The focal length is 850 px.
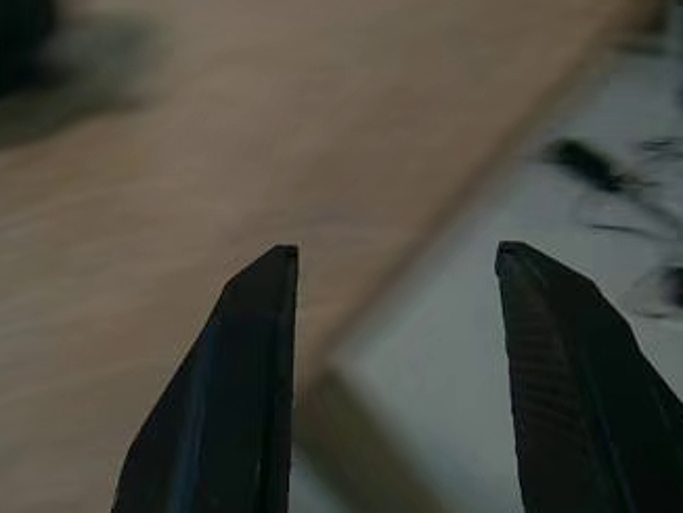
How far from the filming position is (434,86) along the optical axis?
0.283m

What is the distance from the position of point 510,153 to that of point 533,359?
6.65 inches

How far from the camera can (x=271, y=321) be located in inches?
3.36

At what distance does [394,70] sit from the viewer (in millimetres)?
296

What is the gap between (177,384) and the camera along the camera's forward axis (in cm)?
7.9

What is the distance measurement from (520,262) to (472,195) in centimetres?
14.3

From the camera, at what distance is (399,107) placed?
27.8 cm

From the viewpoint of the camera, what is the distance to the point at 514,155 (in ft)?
0.840

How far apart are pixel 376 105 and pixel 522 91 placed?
47 millimetres

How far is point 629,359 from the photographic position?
8.1cm

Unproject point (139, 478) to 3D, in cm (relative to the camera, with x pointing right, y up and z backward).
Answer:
(-1.7, -1.8, -7.2)

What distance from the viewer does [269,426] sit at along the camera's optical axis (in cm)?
7.4

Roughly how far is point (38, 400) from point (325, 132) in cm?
12.0

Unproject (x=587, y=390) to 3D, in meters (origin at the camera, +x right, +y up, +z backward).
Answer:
(0.022, -0.012, -0.078)

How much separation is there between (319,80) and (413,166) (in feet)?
0.212

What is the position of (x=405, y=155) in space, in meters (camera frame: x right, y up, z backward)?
(0.019, 0.030, -0.260)

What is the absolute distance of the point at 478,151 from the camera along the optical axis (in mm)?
254
